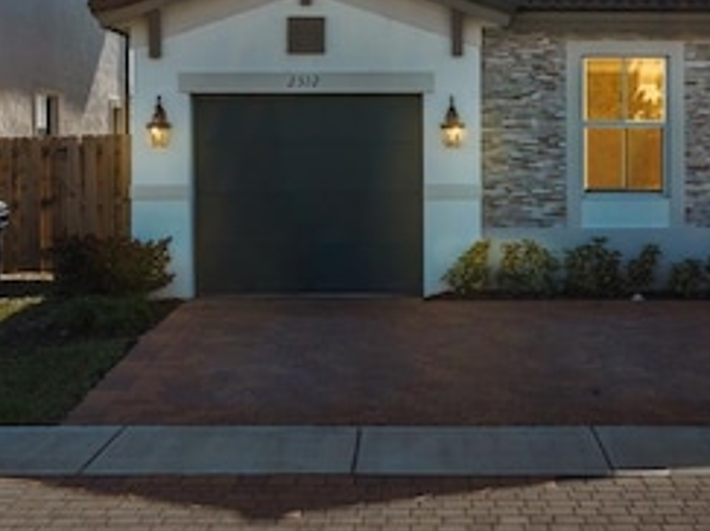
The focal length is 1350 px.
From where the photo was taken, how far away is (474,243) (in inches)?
645

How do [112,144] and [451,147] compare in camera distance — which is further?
[112,144]

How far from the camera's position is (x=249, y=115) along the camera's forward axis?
16446mm

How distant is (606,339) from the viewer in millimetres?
13427

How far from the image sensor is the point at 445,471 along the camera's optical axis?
29.3 ft

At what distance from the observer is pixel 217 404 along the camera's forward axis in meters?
11.1

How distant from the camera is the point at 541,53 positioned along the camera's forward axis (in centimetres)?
1670

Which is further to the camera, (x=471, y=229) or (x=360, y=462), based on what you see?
(x=471, y=229)

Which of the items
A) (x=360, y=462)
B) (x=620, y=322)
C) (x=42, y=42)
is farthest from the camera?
(x=42, y=42)

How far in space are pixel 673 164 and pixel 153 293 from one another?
6607mm

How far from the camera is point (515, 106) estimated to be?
16783 millimetres

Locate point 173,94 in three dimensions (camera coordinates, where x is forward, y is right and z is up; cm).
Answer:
(1639, -218, 207)

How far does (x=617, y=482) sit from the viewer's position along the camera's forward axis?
339 inches

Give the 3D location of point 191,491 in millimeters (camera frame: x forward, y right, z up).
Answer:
(8578, -997, -1384)

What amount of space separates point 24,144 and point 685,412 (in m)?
13.2

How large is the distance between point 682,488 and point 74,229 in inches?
545

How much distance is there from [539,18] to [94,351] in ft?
23.0

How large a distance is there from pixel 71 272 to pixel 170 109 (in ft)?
7.39

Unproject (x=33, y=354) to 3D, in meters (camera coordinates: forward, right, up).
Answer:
(13.07, -3.00, -0.82)

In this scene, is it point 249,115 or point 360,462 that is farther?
point 249,115

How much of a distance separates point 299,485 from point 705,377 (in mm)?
4659

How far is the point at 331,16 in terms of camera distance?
1619 centimetres

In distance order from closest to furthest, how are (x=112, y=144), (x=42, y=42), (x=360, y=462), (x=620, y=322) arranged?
(x=360, y=462)
(x=620, y=322)
(x=112, y=144)
(x=42, y=42)
